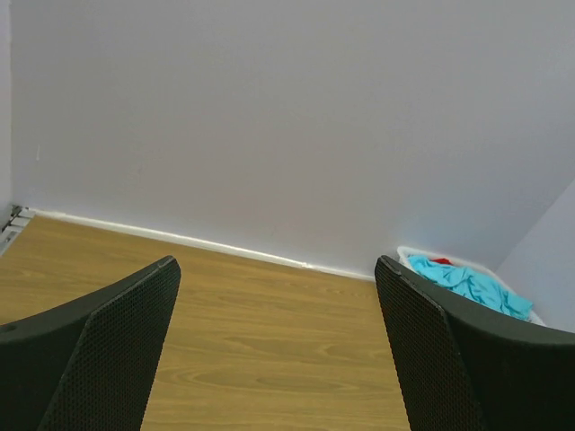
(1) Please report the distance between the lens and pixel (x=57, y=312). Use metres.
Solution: ~0.087 m
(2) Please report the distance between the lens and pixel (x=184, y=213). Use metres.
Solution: ~0.747 m
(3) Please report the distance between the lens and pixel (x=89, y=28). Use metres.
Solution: ~0.541 m
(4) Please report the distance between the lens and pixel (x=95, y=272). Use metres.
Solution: ~0.595 m
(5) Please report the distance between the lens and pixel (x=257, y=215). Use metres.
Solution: ~0.780 m
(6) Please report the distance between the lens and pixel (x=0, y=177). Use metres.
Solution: ~0.607 m
